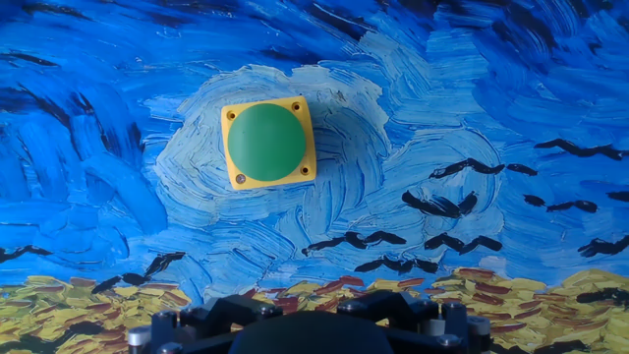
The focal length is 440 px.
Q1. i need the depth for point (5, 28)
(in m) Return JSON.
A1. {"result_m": 0.408}

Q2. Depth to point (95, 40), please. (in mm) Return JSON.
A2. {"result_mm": 410}

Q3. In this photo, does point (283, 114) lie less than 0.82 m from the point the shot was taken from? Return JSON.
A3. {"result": true}

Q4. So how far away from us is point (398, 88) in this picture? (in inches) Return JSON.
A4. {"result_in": 16.3}

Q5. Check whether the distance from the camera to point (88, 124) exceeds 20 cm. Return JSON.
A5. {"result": true}

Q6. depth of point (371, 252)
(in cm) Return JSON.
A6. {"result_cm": 41.6}

